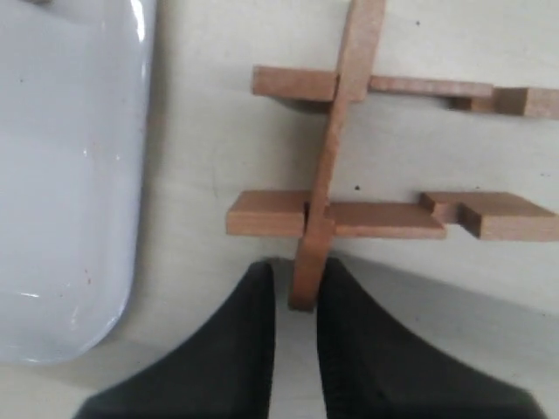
the surface at <297, 223>/the surface at <306, 370> farther from lens: the surface at <306, 370>
extra camera distance the surface at <41, 38> compared to the surface at <162, 360>: 2 inches
the surface at <316, 89> or the surface at <44, 290> farther away: the surface at <44, 290>
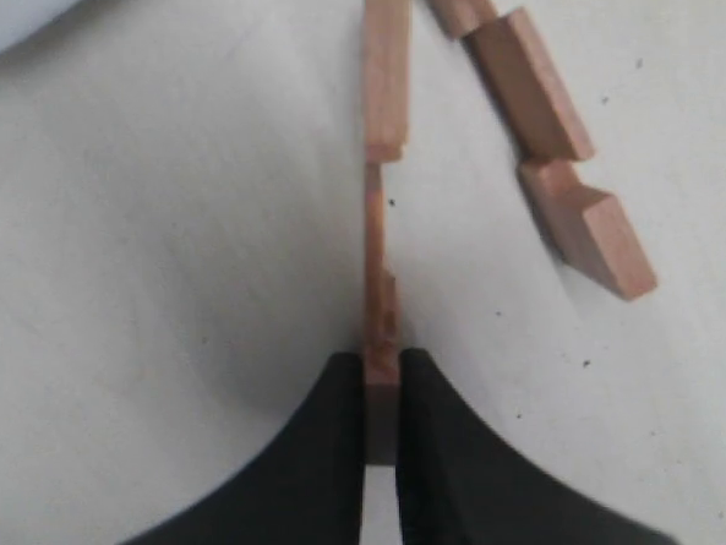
the surface at <102, 25>/the surface at <416, 501> farther from lens: the surface at <102, 25>
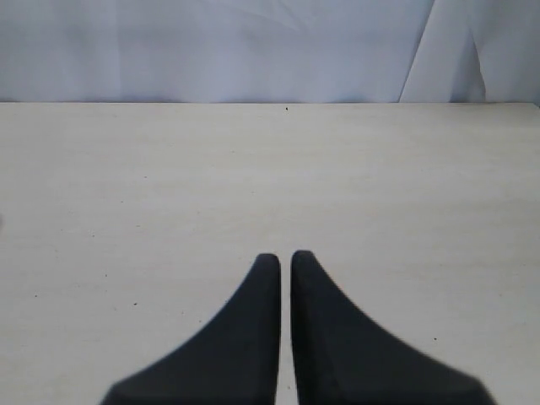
the surface at <504, 22>/the surface at <228, 312> farther from lens: the surface at <504, 22>
